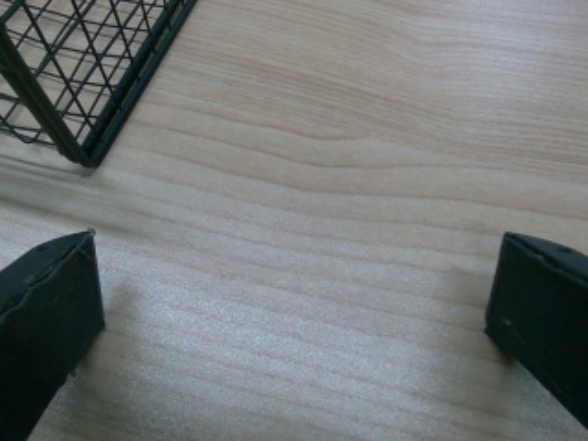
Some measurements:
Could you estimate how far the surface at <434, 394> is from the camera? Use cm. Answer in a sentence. From the viewpoint of this photo, the surface at <434, 394> is 9.1 centimeters away.
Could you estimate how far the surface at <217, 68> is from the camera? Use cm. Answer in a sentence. From the viewpoint of this photo, the surface at <217, 68> is 13.1 centimeters away.
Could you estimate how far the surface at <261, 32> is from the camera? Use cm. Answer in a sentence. From the viewpoint of this photo, the surface at <261, 32> is 14.0 centimeters away.
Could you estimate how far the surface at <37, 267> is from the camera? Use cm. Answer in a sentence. From the viewpoint of this photo, the surface at <37, 267> is 6.2 centimeters away.
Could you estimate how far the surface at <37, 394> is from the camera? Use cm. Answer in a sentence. From the viewpoint of this photo, the surface at <37, 394> is 5.9 centimeters away.
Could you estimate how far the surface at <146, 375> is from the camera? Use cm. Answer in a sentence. From the viewpoint of this photo, the surface at <146, 375> is 8.8 centimeters away.
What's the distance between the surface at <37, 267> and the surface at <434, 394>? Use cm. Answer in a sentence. The surface at <37, 267> and the surface at <434, 394> sit about 8.4 centimeters from each other.
